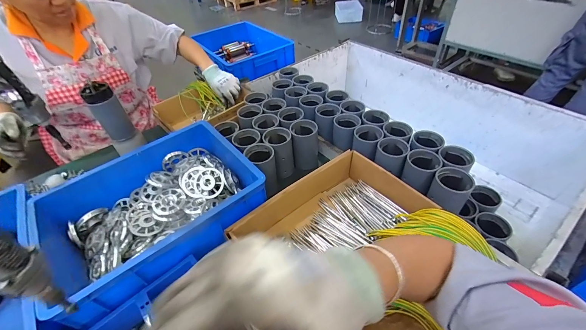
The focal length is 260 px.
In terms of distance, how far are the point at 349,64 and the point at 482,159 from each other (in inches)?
28.60

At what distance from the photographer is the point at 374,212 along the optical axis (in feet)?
1.984

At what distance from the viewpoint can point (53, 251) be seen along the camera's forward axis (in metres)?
0.524

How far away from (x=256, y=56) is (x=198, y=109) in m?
0.363

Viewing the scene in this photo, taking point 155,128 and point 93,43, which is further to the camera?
point 155,128

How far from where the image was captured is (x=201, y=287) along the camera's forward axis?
15.9cm

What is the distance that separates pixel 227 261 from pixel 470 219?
65.6cm

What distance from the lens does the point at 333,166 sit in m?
0.643

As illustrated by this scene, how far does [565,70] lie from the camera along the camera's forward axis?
1.430 meters

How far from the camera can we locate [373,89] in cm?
128.1

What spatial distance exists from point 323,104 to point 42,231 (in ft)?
2.317

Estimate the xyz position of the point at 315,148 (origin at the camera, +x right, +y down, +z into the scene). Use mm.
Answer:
(64, -46, 741)

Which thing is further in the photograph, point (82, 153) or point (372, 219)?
point (82, 153)

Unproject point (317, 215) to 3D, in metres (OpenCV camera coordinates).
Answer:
(0.058, 0.117, 0.620)

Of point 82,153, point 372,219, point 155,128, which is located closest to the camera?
point 372,219

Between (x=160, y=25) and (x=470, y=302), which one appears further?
(x=160, y=25)

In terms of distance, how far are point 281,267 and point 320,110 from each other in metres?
0.660

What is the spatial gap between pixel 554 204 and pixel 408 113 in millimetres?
591

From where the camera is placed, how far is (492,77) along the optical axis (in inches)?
87.57

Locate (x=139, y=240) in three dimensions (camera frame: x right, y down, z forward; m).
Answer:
(-0.345, 0.169, 0.596)

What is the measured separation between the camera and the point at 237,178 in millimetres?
668

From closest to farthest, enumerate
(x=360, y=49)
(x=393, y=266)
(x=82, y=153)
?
(x=393, y=266)
(x=82, y=153)
(x=360, y=49)

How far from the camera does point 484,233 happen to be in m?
0.600
